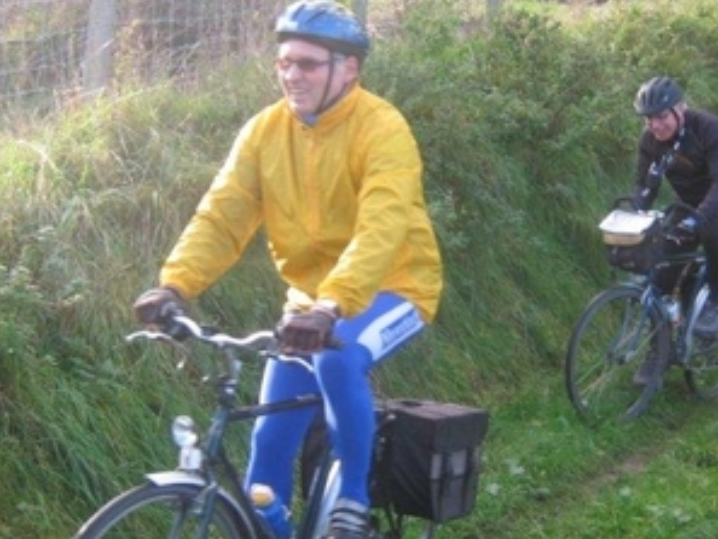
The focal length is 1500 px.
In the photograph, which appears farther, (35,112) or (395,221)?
(35,112)

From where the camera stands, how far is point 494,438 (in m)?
7.76

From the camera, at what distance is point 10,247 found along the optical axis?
6.32 metres

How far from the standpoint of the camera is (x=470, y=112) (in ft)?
32.7

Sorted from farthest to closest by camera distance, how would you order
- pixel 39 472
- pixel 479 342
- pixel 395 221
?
1. pixel 479 342
2. pixel 39 472
3. pixel 395 221

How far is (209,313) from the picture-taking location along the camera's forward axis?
7106mm

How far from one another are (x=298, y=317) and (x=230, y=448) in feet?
7.99

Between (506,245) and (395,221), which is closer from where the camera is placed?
(395,221)

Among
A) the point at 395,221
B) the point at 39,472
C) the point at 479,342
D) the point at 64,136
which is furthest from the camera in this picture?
the point at 479,342

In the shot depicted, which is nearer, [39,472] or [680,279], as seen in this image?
[39,472]

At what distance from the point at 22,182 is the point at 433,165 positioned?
10.9ft

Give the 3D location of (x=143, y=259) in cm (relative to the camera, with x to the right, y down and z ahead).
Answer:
(-98, -4, 689)

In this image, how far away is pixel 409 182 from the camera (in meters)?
4.84

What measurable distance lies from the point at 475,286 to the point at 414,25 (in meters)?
2.46

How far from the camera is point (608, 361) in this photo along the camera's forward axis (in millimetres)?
8461

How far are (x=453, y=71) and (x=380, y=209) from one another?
5.77 metres

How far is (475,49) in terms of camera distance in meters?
11.1

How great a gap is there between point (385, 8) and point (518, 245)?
2608 millimetres

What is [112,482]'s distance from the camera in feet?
19.2

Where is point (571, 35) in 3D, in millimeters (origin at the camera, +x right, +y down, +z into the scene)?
(1916, -2113, 13381)

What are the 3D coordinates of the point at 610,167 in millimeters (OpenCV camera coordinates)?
(2023, -817, 11944)

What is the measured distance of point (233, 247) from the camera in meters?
5.09

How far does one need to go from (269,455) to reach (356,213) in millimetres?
853
